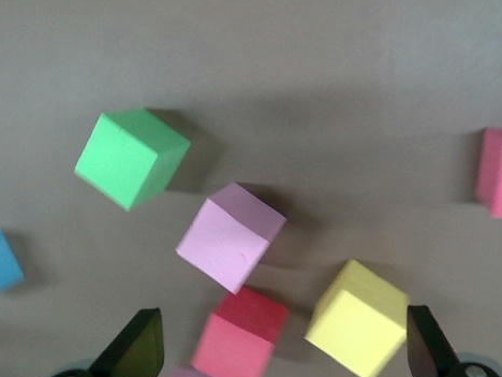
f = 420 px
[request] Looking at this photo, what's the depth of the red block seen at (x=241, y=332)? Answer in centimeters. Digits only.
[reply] 36.5
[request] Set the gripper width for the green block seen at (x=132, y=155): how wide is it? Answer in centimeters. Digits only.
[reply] 8.0
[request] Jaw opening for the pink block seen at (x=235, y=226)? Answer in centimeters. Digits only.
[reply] 6.3
